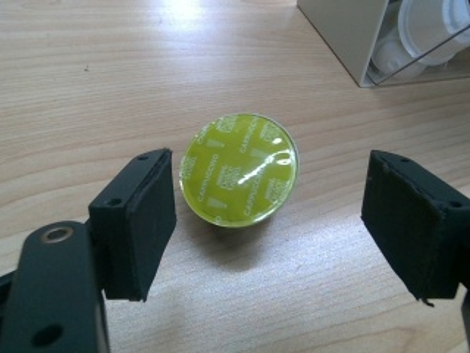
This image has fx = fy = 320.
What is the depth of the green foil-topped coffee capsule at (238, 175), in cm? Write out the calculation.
Real size ≈ 4.7 cm
Opposite edges: (238, 115), (238, 227)
Size in the image = 227 - 115 = 112 px
Distance from the camera = focal length × real size / size in the image = 320 × 4.7 / 112 = 13.4 cm
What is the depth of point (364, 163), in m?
0.198
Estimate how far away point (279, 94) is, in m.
0.225
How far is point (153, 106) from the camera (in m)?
0.201
